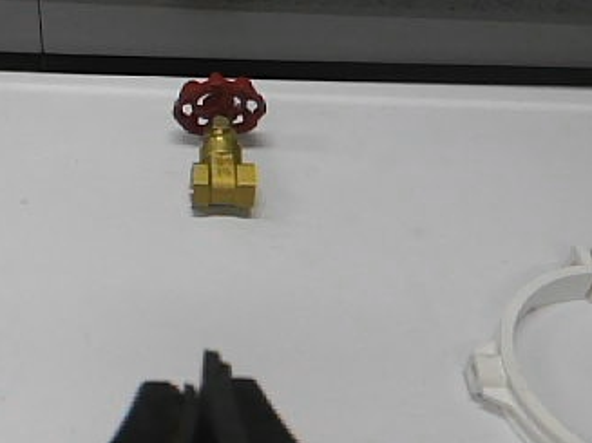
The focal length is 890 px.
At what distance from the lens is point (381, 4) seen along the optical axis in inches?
21.04

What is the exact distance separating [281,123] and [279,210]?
0.075m

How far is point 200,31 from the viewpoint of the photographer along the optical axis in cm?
54.8

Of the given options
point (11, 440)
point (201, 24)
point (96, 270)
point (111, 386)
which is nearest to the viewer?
point (11, 440)

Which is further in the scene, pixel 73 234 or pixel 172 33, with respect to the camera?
pixel 172 33

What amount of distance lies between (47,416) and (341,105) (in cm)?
27.5

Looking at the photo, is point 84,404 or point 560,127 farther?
point 560,127

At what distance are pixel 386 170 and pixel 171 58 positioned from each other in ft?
0.516

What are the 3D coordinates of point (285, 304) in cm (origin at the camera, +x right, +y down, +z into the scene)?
(-0.5, 4.1, 44.0)

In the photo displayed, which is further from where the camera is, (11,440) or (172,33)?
(172,33)

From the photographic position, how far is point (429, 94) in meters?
0.575

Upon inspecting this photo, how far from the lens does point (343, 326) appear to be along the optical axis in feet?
1.432

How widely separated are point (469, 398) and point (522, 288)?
6.4cm

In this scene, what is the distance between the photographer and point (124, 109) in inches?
20.87

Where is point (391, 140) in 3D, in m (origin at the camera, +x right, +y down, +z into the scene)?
(0.057, -0.049, 0.541)

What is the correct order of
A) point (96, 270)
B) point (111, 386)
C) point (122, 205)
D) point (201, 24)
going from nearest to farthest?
point (111, 386) < point (96, 270) < point (122, 205) < point (201, 24)

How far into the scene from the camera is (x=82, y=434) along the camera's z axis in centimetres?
37.3

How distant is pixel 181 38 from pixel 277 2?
0.217ft

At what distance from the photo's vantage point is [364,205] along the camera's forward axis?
0.498 m

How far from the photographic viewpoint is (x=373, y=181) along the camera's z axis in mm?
512

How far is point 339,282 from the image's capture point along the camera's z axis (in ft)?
1.496

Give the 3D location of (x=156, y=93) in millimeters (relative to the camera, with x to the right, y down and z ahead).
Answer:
(-86, -80, 545)

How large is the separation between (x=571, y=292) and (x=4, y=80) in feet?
1.136
